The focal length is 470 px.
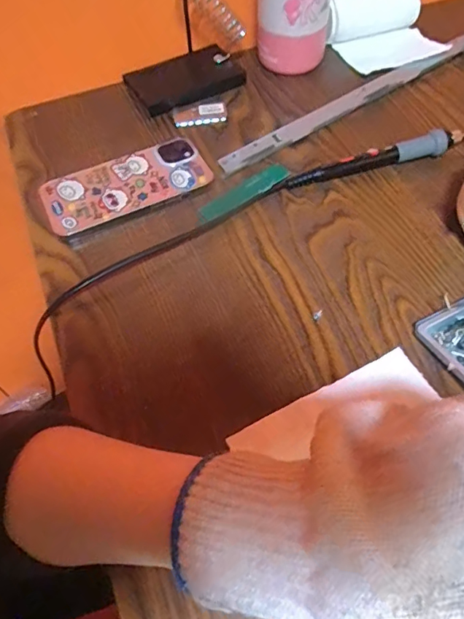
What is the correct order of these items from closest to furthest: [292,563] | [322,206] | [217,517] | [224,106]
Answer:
[292,563], [217,517], [322,206], [224,106]

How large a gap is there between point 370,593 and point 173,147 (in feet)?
1.259

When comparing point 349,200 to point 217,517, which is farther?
point 349,200

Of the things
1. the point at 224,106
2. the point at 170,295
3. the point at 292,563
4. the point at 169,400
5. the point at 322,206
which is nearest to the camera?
the point at 292,563

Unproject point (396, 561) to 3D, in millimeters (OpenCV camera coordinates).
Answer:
(42, 64, 119)

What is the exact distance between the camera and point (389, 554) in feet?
0.392

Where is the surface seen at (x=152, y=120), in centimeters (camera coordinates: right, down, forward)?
(-7.9, -18.8, 46.9)

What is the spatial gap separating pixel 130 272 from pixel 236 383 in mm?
124

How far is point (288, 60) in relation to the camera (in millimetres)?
469

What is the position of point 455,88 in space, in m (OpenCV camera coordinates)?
(0.231, -0.228, 0.486)

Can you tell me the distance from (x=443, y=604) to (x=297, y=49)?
476mm

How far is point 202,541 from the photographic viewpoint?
0.154 m

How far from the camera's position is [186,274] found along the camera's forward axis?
1.199 ft

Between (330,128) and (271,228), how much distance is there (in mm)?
135

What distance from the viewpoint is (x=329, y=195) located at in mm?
401

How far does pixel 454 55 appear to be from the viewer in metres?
0.491

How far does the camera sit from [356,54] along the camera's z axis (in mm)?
508

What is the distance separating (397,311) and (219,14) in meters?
0.322

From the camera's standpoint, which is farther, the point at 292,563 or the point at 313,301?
the point at 313,301

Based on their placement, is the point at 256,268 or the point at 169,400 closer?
the point at 169,400

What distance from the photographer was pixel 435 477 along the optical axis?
120 mm

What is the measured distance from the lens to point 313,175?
403 millimetres

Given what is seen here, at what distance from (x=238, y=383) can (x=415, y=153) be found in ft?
0.846
